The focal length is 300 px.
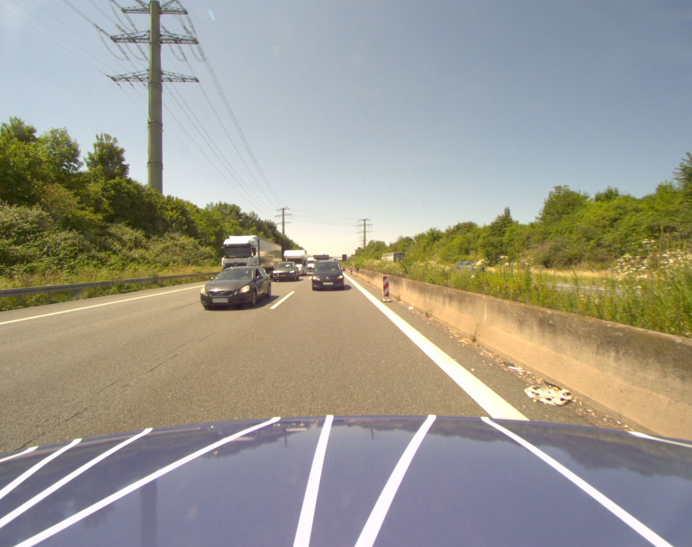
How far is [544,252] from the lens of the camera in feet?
124

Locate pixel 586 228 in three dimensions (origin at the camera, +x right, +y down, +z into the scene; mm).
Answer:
(23873, -4571, 31449)

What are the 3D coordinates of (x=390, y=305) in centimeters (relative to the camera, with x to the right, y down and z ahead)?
(155, 115, 1100)

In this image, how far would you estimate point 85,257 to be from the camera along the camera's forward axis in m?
18.1

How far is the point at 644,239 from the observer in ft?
86.3

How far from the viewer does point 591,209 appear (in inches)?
1379

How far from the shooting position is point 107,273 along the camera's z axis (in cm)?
1945

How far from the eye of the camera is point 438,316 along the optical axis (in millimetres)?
7628

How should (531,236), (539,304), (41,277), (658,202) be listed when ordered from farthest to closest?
(531,236), (658,202), (41,277), (539,304)

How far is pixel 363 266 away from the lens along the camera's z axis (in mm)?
28018

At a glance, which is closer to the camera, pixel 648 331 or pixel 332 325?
pixel 648 331

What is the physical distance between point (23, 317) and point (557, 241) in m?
46.9

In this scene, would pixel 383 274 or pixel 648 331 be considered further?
pixel 383 274

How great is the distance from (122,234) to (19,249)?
42.6 ft

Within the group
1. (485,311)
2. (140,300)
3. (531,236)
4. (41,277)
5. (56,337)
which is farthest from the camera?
(531,236)

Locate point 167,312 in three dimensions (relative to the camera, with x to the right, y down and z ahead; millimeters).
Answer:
(-6503, 1386, 10673)

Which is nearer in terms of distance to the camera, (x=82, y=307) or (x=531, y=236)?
(x=82, y=307)

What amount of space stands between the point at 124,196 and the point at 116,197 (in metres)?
0.80

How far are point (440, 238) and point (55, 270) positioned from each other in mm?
76966

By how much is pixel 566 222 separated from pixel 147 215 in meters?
51.4

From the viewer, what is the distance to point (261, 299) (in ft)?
41.1

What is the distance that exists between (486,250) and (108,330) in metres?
49.0

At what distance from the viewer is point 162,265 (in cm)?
2891
